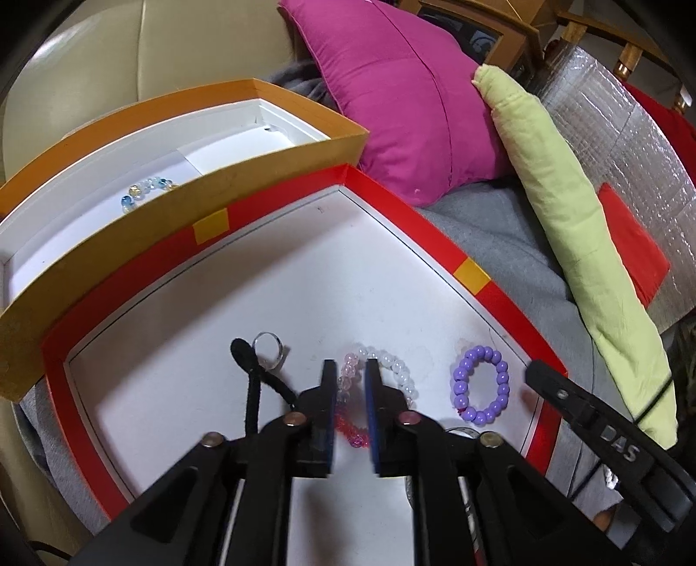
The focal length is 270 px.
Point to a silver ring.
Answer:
(270, 351)

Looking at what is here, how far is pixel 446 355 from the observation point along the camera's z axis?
167mm

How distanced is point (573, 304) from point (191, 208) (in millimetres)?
473

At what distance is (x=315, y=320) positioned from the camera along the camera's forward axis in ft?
0.510

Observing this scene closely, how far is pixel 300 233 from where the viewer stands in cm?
18.8

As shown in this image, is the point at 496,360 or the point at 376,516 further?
the point at 496,360

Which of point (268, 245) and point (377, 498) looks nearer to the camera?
point (377, 498)

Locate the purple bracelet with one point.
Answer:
(481, 383)

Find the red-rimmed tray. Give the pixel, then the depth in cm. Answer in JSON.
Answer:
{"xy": [505, 301], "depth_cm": 18.0}

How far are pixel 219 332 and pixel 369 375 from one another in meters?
0.086

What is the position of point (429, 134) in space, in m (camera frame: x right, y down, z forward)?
(0.088, -0.175, 0.237)

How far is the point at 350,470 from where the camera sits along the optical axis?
0.374 feet

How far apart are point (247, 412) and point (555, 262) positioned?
1.449ft

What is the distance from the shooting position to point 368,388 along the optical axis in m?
0.102

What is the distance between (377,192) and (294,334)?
5.27 inches

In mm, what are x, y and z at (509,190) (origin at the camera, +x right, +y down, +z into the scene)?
(250, -167, 333)

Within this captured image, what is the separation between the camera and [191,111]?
0.203 meters

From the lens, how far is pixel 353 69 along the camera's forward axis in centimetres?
21.1

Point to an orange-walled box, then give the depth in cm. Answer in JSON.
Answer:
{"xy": [131, 227], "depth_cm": 9.9}

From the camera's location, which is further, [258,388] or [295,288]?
[295,288]

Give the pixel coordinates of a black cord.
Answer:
[252, 392]

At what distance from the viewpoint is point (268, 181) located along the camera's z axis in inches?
6.35
